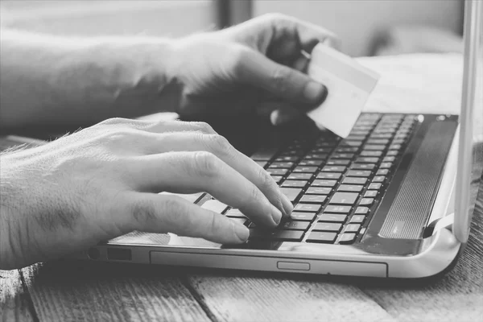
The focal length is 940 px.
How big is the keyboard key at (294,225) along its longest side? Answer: approx. 2.1cm
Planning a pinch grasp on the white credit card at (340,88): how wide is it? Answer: approx. 7.7cm
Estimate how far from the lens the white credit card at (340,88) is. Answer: approx. 83.3cm
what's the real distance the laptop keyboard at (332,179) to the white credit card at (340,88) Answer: approx. 16.8cm
